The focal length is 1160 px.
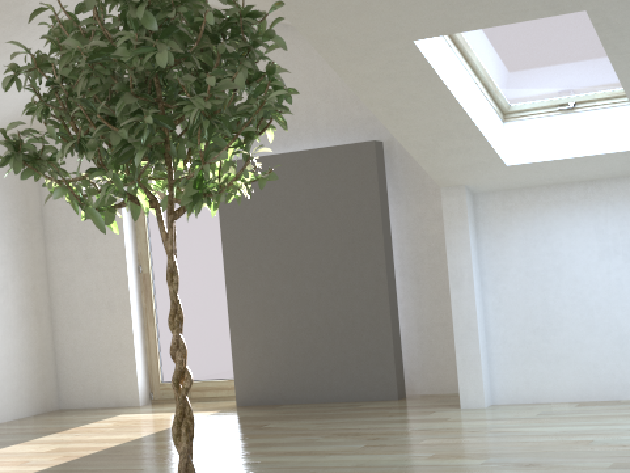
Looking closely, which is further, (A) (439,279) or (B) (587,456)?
(A) (439,279)

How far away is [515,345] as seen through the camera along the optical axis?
29.3ft

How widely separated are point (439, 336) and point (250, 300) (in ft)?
5.76

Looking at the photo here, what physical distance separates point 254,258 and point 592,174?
3324mm

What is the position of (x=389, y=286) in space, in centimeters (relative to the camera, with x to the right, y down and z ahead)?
(65, 43, 1000)

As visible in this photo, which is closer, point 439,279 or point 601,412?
point 601,412

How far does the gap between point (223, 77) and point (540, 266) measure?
21.1 feet

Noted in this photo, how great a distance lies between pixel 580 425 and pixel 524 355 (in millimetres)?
1397

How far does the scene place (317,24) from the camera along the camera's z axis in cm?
692

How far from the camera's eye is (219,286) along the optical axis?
11311 mm

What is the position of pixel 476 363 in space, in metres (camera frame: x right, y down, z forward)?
(1.24, 0.98, 8.89)

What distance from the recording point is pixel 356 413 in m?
9.28

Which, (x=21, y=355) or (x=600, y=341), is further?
(x=21, y=355)

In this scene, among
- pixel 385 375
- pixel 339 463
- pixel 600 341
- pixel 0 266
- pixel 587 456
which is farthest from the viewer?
pixel 0 266

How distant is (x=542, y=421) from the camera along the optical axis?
7873 millimetres

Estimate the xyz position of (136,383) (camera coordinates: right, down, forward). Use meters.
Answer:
(-1.76, 1.45, 11.50)

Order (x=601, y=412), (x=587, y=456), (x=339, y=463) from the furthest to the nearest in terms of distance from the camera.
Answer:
1. (x=601, y=412)
2. (x=339, y=463)
3. (x=587, y=456)

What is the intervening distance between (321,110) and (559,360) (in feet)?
10.8

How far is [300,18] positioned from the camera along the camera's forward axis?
6.88m

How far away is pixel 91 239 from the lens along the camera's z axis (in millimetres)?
11718

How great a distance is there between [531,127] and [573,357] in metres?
1.76

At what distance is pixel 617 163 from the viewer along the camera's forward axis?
8.34 meters

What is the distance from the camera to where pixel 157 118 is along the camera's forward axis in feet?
8.90
